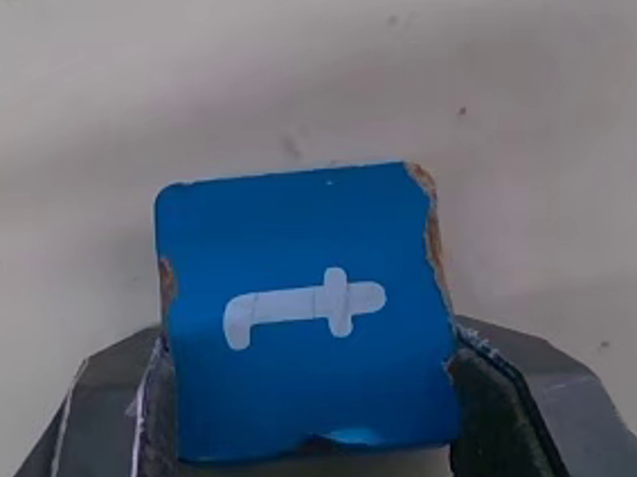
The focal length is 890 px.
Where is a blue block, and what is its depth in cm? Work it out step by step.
Pixel: (309, 311)
Edge pixels: (166, 327), (446, 300)
Size in pixels = sqrt((446 - 166)^2 + (327 - 300)^2) = 281 px
Actual size ≈ 3.0 cm
Distance from the camera = focal length * actual size / size in pixels = 890 * 3.0 / 281 = 9.5 cm
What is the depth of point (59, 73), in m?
0.117
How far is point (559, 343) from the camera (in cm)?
11.0
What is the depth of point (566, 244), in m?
0.113
